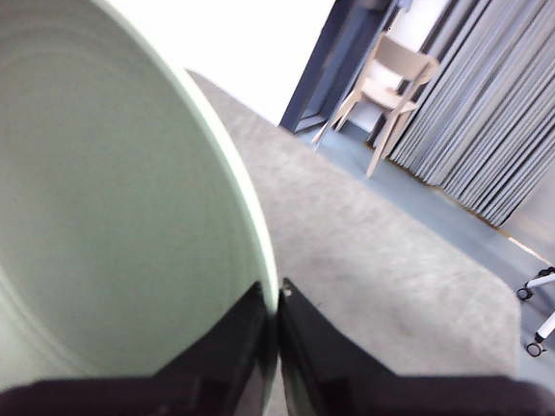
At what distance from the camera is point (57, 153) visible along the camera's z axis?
0.511ft

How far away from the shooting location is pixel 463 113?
9.482 feet

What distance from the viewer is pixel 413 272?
0.657m

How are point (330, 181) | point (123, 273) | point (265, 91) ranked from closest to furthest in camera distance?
point (123, 273) < point (330, 181) < point (265, 91)

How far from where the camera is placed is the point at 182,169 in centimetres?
13.4

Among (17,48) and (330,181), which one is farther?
(330,181)

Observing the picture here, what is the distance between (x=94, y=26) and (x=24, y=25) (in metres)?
0.029

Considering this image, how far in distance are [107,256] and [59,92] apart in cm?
6.3

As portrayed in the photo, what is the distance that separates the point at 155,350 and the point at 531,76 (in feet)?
10.107

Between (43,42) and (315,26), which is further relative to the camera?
(315,26)

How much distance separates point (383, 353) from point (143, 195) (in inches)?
16.34

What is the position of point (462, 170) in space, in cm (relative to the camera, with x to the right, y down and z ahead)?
(128.3, -25.9, 306.8)

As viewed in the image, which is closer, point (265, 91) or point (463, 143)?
point (265, 91)

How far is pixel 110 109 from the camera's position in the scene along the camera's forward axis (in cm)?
13.6

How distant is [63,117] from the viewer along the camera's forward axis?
0.146 meters

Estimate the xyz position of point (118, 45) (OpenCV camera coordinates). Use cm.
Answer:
(-4.4, -4.5, 12.2)

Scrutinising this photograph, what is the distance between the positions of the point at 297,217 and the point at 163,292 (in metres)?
0.476

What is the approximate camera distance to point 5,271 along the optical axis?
193 mm

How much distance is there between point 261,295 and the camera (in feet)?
0.385

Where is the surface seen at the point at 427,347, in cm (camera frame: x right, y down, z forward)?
(18.1, 16.8, 53.3)

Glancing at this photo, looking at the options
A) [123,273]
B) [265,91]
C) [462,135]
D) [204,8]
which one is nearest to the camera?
[123,273]

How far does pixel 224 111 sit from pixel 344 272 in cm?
39.9

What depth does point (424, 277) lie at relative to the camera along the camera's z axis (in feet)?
2.149
